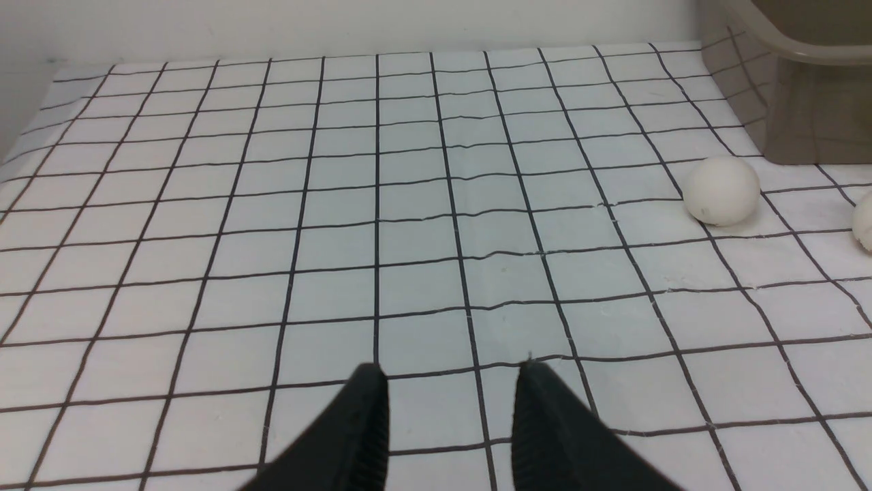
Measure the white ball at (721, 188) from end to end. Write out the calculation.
Actual size ≈ 3.9 cm
Edge pixels: (721, 157), (721, 225)
Size in the image = 225 − 157 = 68 px
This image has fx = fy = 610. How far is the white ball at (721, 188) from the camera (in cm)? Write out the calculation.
Distance = focal length × actual size / size in the image = 610 × 3.9 / 68 = 35.0 cm
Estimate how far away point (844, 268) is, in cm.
33.2
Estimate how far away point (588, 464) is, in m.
0.080
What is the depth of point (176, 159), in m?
0.439
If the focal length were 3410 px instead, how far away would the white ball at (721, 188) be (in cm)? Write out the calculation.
Distance = focal length × actual size / size in the image = 3410 × 3.9 / 68 = 195.6 cm
